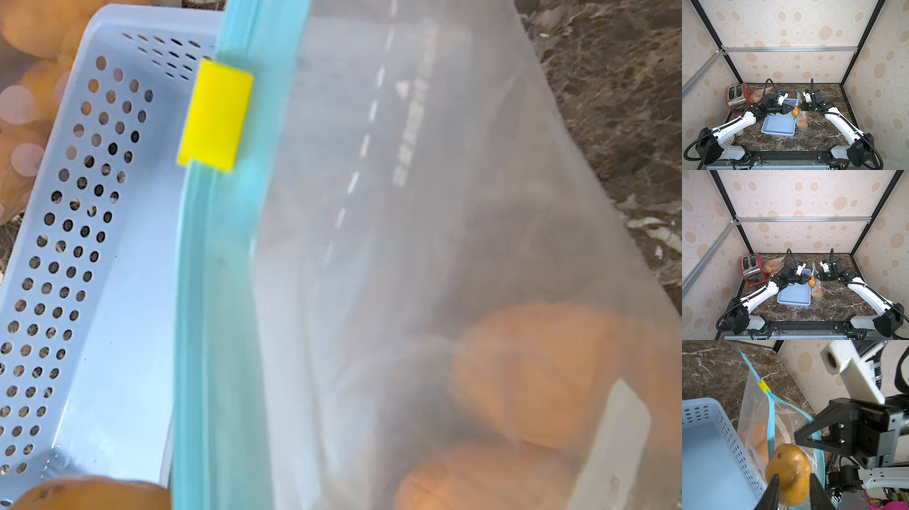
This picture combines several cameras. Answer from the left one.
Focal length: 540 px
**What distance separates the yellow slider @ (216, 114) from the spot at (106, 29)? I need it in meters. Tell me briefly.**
The straight-line distance between the yellow slider @ (216, 114) and the spot at (106, 29) is 0.301 m.

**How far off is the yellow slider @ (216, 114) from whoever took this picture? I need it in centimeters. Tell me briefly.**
Measured from the camera, the yellow slider @ (216, 114) is 8.4 cm away.

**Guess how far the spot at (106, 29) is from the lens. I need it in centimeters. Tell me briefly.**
From the viewpoint of this photo, the spot at (106, 29) is 33.1 cm away.

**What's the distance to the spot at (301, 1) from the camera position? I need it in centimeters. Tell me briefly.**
The camera sees the spot at (301, 1) at a depth of 9.0 cm.

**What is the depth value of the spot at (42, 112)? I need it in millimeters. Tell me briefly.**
The camera is separated from the spot at (42, 112) by 340 mm.

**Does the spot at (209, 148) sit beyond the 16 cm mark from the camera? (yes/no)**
No.

